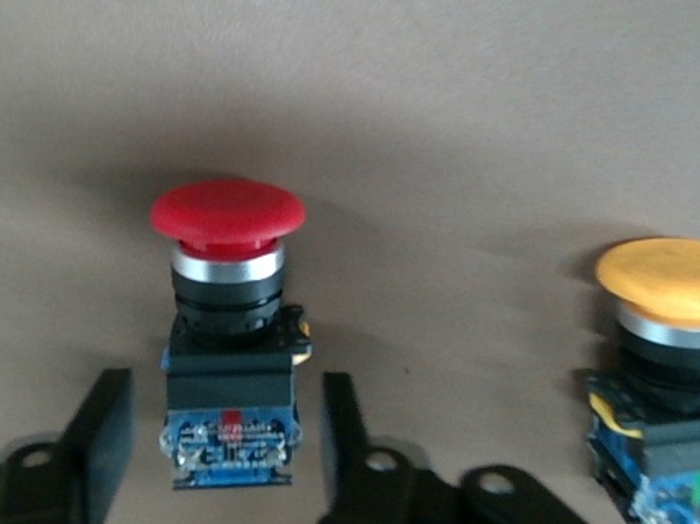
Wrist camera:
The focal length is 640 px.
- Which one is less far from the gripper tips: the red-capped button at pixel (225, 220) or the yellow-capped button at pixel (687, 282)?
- The red-capped button.
